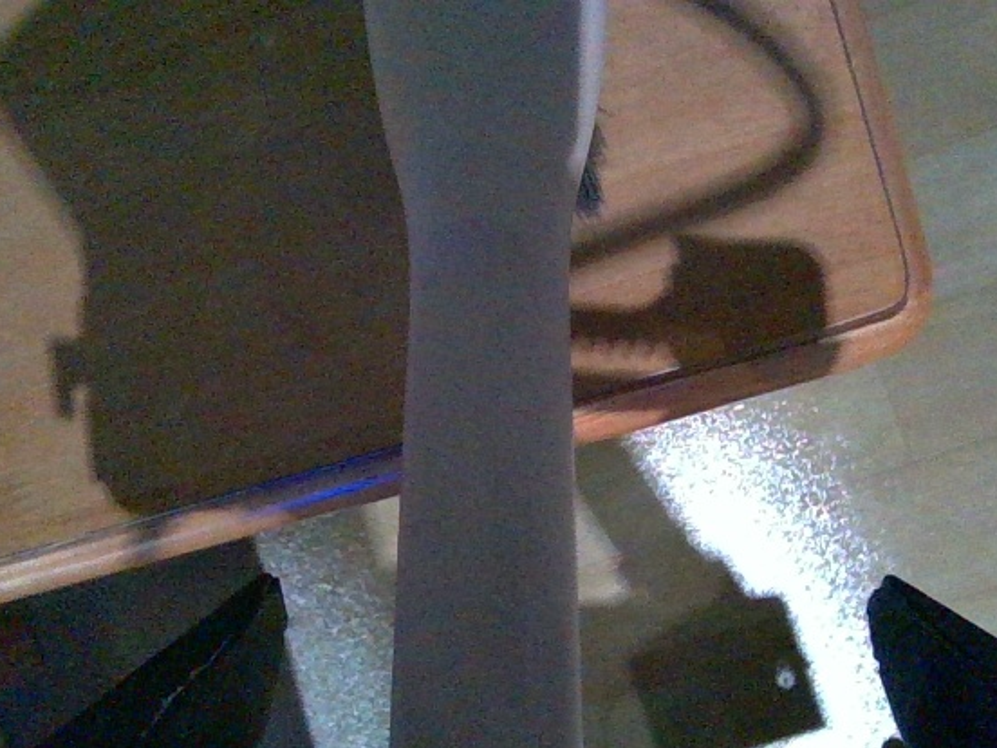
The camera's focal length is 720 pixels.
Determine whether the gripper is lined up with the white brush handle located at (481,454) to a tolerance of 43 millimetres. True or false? True
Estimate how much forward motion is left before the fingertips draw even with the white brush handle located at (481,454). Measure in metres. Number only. 0.01
